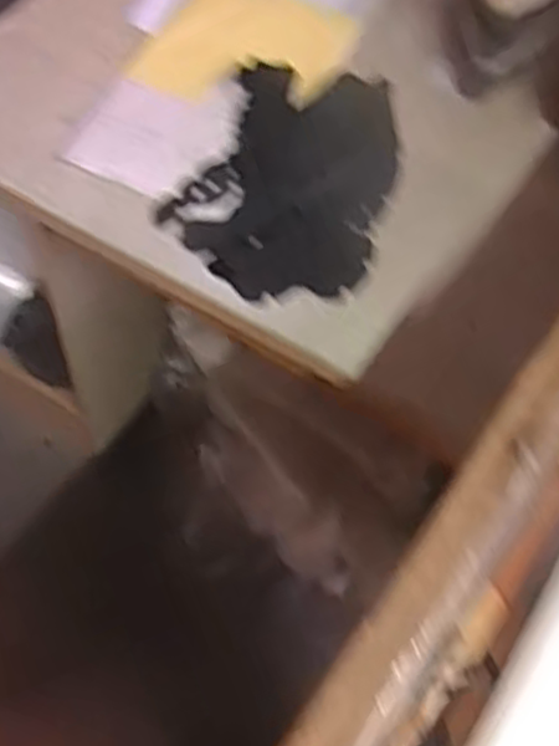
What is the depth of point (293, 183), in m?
0.835
